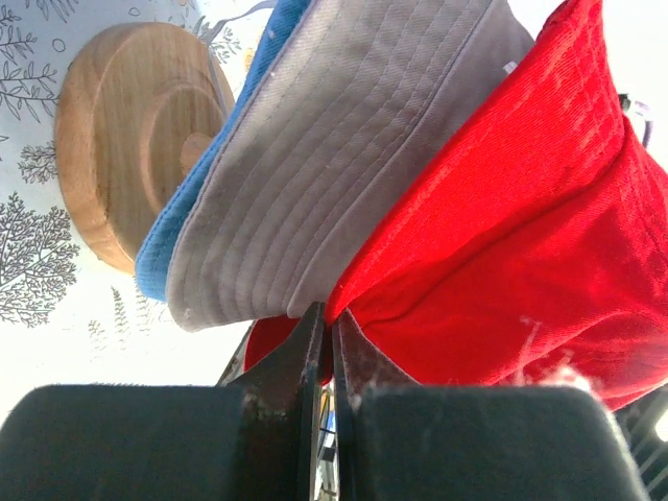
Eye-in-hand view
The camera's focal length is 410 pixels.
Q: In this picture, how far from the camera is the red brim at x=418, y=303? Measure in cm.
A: Approx. 17.5 cm.
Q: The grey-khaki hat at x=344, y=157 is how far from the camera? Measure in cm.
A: Approx. 13.4 cm.
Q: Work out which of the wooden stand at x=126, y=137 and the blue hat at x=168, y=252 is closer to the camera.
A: The blue hat.
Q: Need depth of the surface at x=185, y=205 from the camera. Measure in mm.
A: Approx. 133 mm.
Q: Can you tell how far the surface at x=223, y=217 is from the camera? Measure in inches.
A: Approx. 5.3 in.
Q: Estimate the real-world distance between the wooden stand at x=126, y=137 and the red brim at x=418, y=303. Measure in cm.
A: Approx. 16.4 cm.
